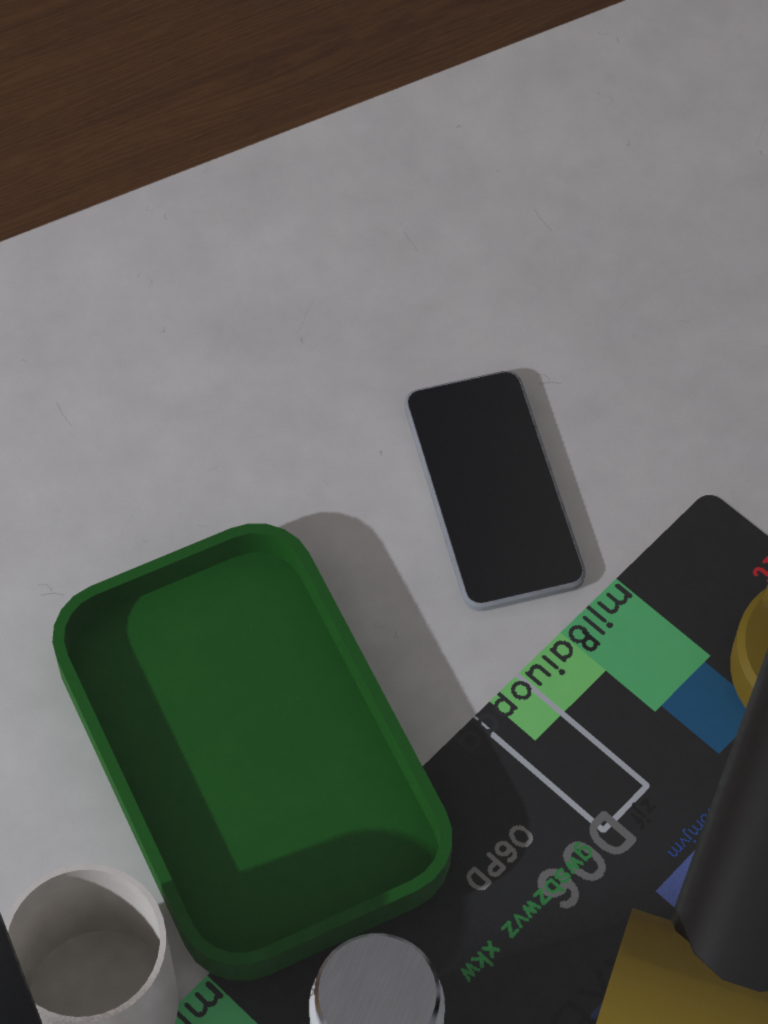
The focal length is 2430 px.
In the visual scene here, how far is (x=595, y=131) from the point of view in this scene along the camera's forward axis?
1547mm

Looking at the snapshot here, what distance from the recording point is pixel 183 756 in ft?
4.369

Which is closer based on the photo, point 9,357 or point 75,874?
point 75,874

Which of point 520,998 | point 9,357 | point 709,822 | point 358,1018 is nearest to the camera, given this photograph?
point 709,822

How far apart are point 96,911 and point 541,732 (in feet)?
0.871

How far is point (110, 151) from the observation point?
7.532 feet

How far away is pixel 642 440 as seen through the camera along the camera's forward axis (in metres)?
1.436

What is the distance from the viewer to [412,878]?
1.298m

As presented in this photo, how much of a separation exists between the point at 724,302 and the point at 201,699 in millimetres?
410

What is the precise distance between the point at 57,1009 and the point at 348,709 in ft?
0.747

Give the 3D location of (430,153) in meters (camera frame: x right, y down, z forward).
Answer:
(0.029, -0.227, 1.538)

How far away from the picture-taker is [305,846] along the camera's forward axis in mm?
1307

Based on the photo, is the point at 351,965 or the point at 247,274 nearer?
the point at 351,965

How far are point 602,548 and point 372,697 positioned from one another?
0.564 feet

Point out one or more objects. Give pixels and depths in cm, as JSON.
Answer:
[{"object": "phone", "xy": [494, 491], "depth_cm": 140.9}]

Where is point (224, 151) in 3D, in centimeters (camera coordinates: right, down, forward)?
(-15.1, -34.1, 229.7)

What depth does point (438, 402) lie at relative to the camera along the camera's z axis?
4.718 feet

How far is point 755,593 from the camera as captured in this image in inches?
54.60
